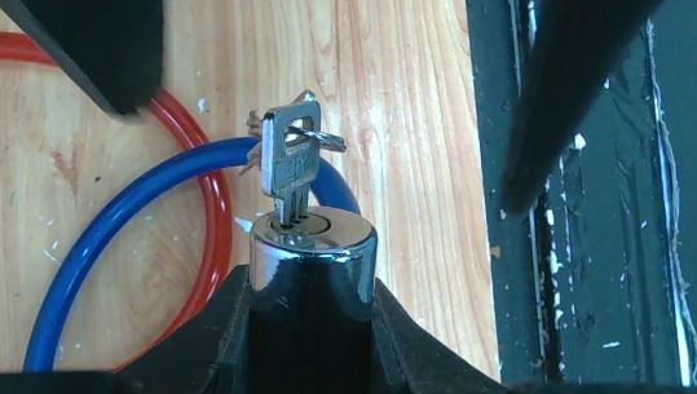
1. How much farther from the viewer is pixel (133, 240) than pixel (233, 345)?
A: 80.5cm
B: 36.8cm
C: 16.8cm
D: 176.2cm
C: 16.8cm
2. How far off is pixel (91, 154) from whoever took this picture?
A: 26.2cm
B: 187.3cm
C: 97.2cm
D: 50.4cm
A: 26.2cm
3. Which one is more in the foreground, pixel (39, 23) or pixel (157, 63)?
A: pixel (157, 63)
B: pixel (39, 23)
B: pixel (39, 23)
4. Looking at this photo, what's the depth of pixel (426, 373)?
A: 12.6cm
B: 8.3cm
B: 8.3cm
5. Estimate depth: pixel (177, 384).
A: 72.4cm
B: 33.7cm
C: 7.3cm
D: 15.7cm
C: 7.3cm
